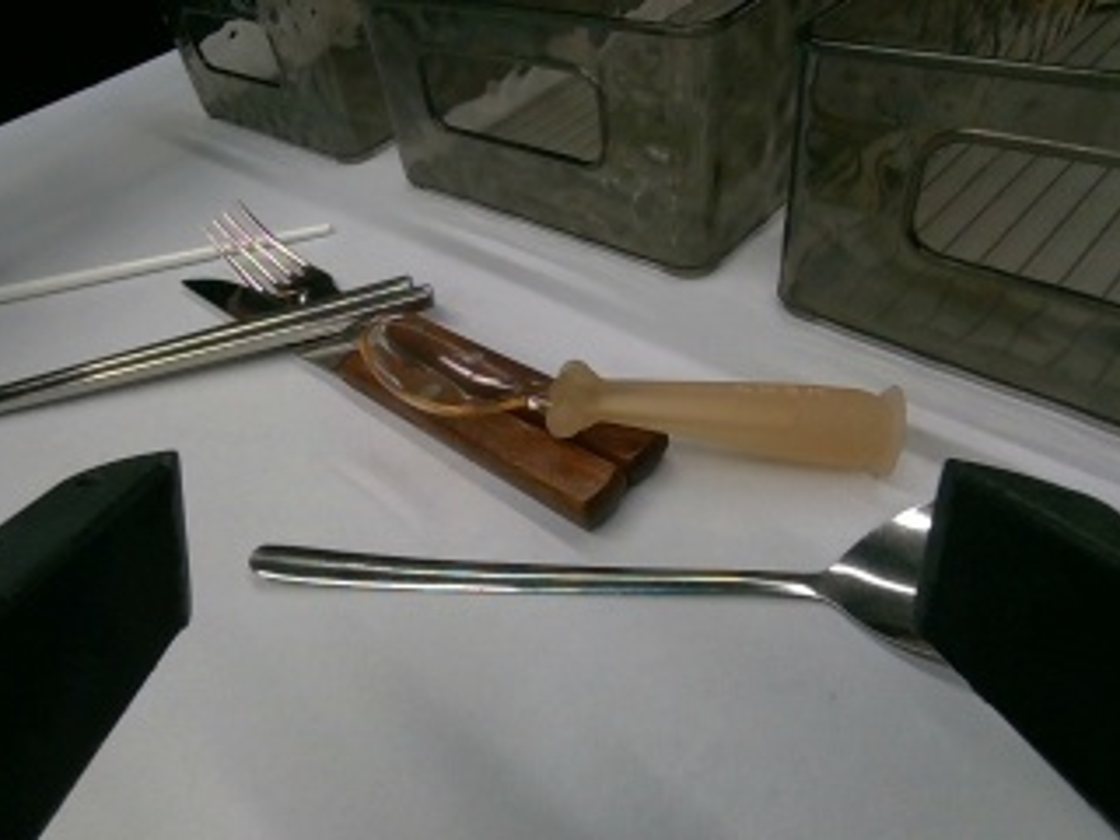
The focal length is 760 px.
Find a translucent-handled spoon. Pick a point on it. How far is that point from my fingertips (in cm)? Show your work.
Where the fingertips would meet: at (531, 465), depth ≈ 11.2 cm
Translucent-handled spoon: at (803, 425), depth ≈ 17.1 cm
Ahead = object depth - fingertip depth = 17.1 - 11.2 = 5.9 cm
Right of the fingertips ≈ 6.6 cm
Down from the fingertips ≈ -0.5 cm
Straight-line distance = √(ahead² + right² + down²) = √(5.9² + 6.6² + (-0.5)²) = 8.9 cm
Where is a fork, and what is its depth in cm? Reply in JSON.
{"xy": [285, 281], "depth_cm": 28.4}
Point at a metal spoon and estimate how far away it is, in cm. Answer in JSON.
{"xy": [866, 586], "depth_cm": 15.5}
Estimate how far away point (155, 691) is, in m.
0.171
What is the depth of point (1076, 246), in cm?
21.2
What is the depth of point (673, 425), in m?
0.179
